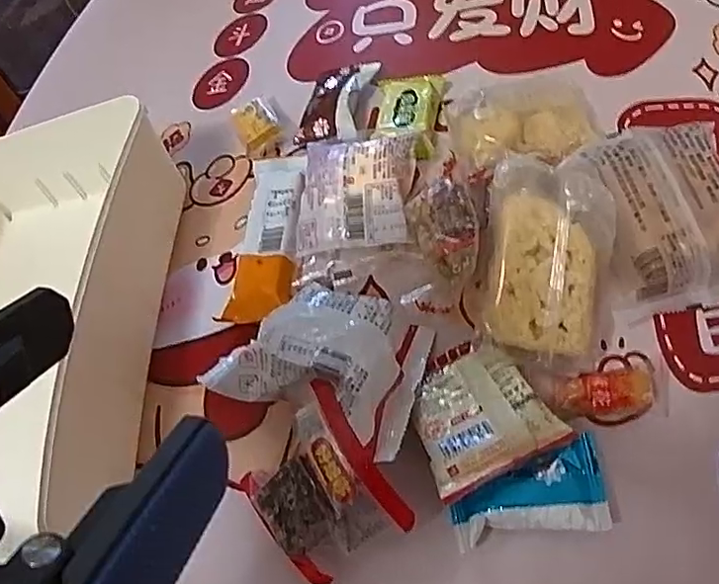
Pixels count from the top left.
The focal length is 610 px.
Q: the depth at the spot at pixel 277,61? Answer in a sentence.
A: The depth is 19 in.
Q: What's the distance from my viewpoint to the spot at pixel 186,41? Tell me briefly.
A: About 22 in from the camera.
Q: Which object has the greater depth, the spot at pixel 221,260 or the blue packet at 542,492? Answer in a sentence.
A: That would be the spot at pixel 221,260.
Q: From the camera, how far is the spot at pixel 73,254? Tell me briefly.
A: 18 in from the camera.
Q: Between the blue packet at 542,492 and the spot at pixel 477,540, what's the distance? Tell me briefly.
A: Best guess: 2 in.
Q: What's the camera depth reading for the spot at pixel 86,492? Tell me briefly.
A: Maybe 12 in.
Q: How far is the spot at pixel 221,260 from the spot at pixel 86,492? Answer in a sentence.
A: They're about 7 in apart.
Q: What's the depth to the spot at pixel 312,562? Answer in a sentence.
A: It's roughly 11 in from the lens.
